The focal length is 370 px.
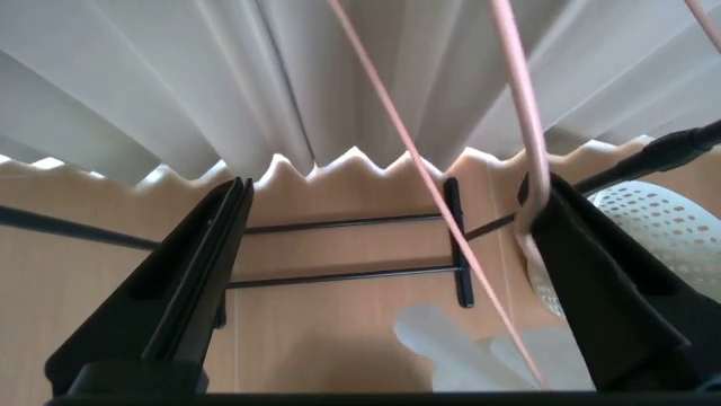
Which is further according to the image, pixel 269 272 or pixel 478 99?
pixel 269 272

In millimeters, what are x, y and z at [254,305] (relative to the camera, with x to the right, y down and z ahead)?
(-305, 305, 1082)

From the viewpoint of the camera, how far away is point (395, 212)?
1150 millimetres

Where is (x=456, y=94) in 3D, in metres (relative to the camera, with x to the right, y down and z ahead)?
(0.192, -0.207, 0.699)

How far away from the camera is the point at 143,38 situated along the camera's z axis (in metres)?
0.514

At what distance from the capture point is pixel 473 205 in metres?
1.152

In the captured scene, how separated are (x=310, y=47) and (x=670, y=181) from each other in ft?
4.018

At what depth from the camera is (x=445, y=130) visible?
2.839 feet

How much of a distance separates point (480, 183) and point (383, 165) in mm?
319

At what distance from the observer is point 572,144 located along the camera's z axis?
1082 millimetres

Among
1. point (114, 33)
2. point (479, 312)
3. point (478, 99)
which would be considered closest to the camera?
point (114, 33)

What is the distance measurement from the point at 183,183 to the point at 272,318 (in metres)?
0.518

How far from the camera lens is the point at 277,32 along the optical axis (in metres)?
0.504

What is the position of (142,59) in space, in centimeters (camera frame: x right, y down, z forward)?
(-32.8, -21.9, 55.6)

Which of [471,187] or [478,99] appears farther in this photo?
[471,187]

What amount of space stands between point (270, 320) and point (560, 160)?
1027 millimetres

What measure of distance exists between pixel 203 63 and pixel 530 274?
1.001 metres

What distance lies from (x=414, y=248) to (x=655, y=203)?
62.4 cm

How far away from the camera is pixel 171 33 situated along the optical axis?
1.676 feet

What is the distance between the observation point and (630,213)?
0.963 m

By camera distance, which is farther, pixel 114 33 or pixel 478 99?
pixel 478 99

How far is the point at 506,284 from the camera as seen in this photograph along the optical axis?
1084 mm

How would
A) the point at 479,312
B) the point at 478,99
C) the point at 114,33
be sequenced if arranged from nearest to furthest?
the point at 114,33, the point at 478,99, the point at 479,312
